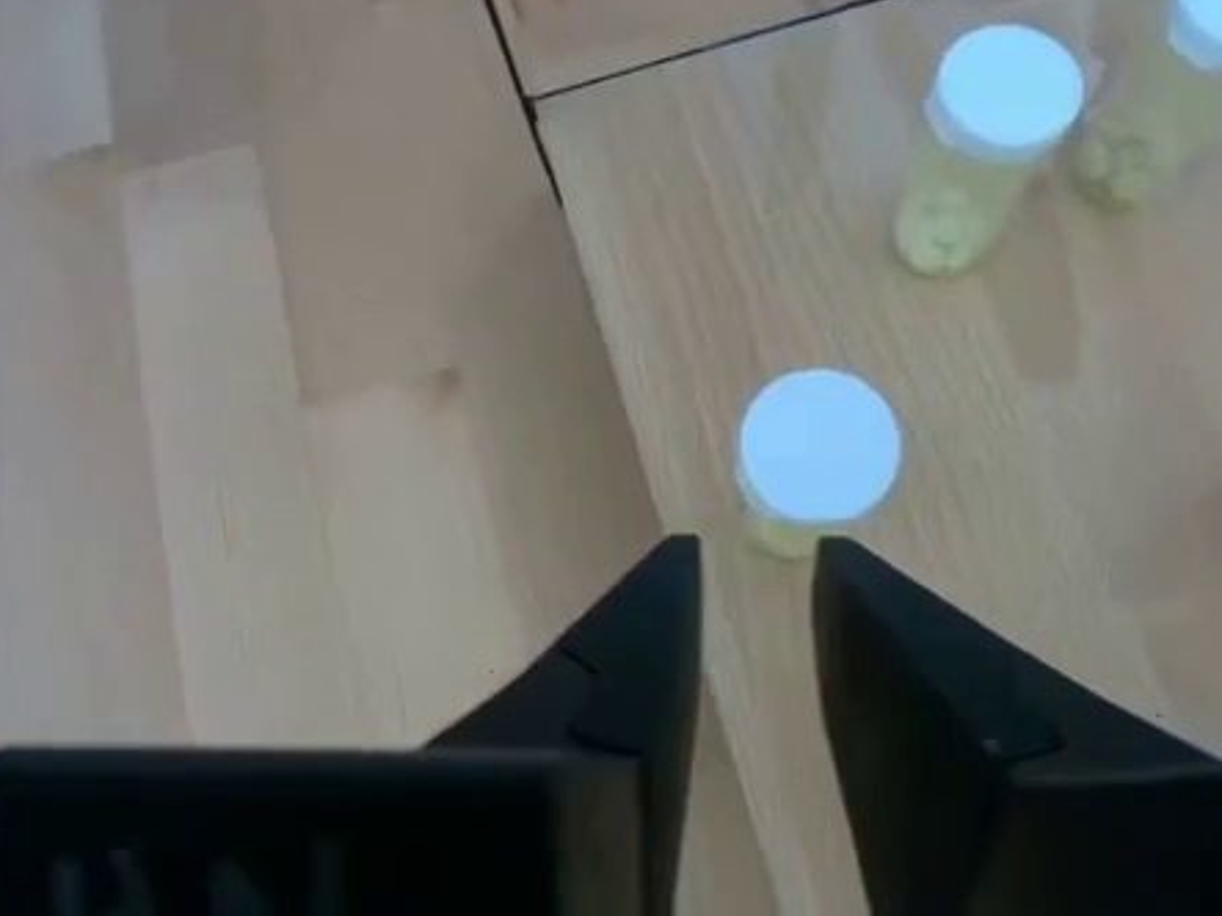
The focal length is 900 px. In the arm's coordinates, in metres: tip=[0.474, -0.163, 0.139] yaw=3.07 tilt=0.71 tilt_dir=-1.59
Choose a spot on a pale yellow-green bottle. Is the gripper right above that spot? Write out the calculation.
Pale yellow-green bottle: at (817, 456)
Where the gripper would land: (745, 664)
Gap right in the image ≈ 0.011 m
Gap up in the image ≈ 0.027 m
Image right, in the arm's axes = (cos(yaw), sin(yaw)) = (cos(3.07), sin(3.07)) = (-0.997, 0.072)
Image up, in the arm's axes = (-sin(yaw), cos(yaw)) = (-0.072, -0.997)
Move = gap right · image right + gap up · image up = 0.011 · (-0.997, 0.072) + 0.027 · (-0.072, -0.997) = (-0.013, -0.026) m
Goal = tip + move = (0.474, -0.163) + (-0.013, -0.026) = (0.461, -0.189) m
Distance to move = √((-0.013)² + (-0.026)²) = 0.029 m
Lined up (within 0.02 m)? 0.029 ≥ 0.02, so no
